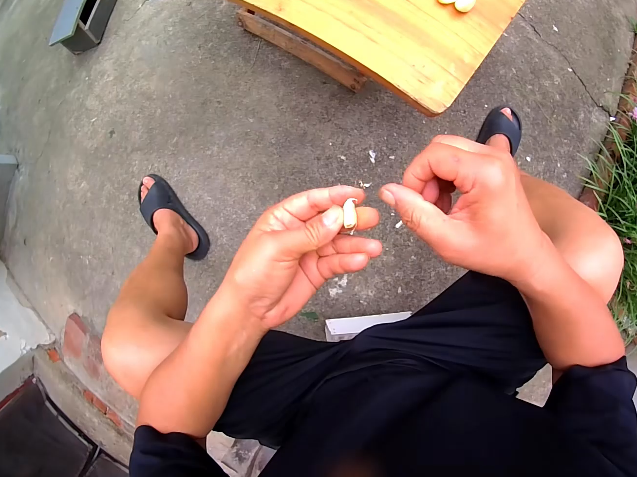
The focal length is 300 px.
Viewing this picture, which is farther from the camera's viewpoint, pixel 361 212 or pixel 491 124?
pixel 491 124

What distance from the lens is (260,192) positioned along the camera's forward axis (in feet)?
2.44

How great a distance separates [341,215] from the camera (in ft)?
0.80

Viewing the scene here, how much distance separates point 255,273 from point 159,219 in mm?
560

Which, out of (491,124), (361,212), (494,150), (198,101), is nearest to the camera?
(494,150)

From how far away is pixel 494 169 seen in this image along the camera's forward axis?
0.17 meters

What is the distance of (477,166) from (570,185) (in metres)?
0.84

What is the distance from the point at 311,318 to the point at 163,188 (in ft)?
1.74

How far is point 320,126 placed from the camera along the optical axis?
0.71 metres

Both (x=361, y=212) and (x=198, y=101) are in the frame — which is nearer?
(x=361, y=212)

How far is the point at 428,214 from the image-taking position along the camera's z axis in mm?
204

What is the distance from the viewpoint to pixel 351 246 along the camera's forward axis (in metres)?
0.26

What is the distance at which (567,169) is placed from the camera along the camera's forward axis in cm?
67.5

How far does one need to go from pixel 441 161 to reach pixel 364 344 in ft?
1.19

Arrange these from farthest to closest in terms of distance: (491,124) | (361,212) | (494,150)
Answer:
(491,124), (361,212), (494,150)

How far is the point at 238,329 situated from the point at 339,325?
51.0cm

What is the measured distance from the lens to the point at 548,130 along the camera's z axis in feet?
2.14

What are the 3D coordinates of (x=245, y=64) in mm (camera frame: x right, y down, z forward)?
(-208, -456, 683)

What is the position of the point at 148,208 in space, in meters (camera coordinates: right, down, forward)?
(-0.446, -0.074, 0.687)

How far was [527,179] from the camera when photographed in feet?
1.47

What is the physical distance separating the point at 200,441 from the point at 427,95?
0.43 meters

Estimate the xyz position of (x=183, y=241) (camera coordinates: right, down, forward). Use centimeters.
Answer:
(-32.8, 0.7, 67.3)

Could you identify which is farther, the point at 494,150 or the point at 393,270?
the point at 393,270
